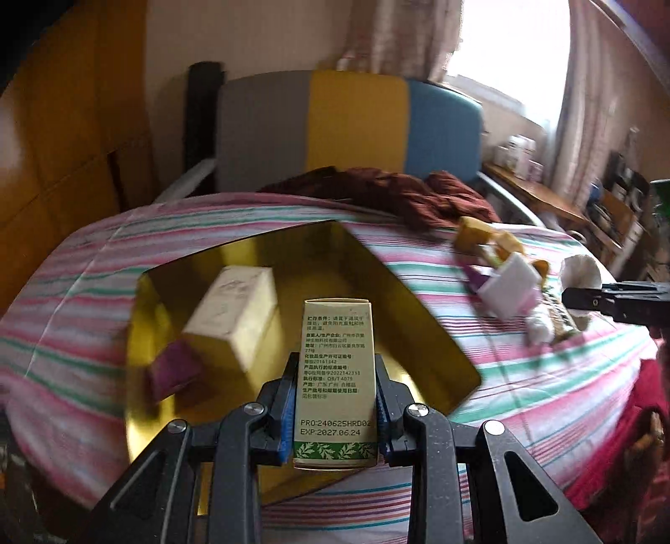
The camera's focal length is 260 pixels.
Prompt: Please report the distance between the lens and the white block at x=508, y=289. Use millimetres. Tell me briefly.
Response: Along the camera's viewing axis, the white block at x=508, y=289 is 288 mm out.

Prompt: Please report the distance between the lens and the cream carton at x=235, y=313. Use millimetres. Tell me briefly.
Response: Along the camera's viewing axis, the cream carton at x=235, y=313 is 214 mm out.

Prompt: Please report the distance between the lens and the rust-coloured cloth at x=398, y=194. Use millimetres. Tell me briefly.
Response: Along the camera's viewing axis, the rust-coloured cloth at x=398, y=194 is 432 mm out.

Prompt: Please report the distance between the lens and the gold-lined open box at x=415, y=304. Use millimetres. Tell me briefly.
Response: Along the camera's viewing axis, the gold-lined open box at x=415, y=304 is 242 mm out.

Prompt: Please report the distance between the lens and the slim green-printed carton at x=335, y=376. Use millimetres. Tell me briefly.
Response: Along the camera's viewing axis, the slim green-printed carton at x=335, y=376 is 97 mm out.

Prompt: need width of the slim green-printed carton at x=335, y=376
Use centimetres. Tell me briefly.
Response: The real width of the slim green-printed carton at x=335, y=376 is roughly 3.1 cm.

